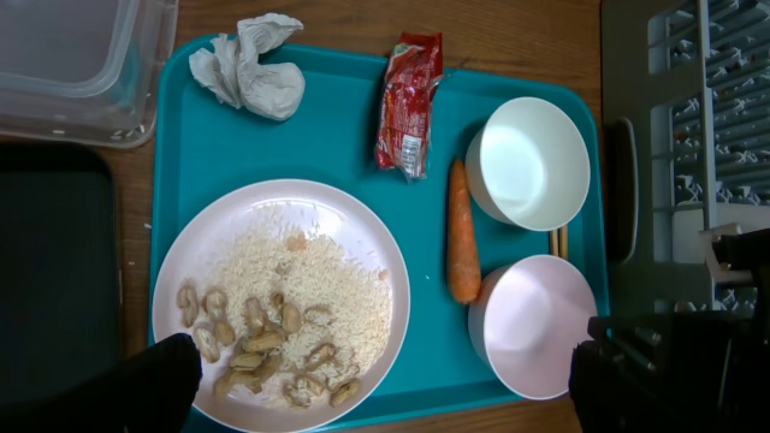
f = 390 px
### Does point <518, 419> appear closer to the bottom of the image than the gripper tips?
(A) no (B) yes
B

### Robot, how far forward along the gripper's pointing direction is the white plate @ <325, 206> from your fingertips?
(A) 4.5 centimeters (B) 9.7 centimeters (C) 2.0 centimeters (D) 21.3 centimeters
D

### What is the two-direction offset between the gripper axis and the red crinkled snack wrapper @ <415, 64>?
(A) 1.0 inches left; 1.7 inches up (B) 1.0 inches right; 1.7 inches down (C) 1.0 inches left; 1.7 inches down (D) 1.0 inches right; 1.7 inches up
D

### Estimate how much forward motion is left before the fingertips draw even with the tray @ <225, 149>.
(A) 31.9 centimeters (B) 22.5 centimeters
B

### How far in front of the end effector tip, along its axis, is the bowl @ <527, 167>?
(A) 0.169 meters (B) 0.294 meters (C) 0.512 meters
B

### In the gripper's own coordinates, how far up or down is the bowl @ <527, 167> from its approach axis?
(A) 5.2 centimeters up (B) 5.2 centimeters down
B

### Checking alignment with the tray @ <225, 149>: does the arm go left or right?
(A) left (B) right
A

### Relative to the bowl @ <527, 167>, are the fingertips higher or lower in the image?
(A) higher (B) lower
B

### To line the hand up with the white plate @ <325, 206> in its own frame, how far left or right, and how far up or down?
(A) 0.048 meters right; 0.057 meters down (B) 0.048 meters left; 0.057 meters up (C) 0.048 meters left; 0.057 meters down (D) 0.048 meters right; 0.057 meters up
C

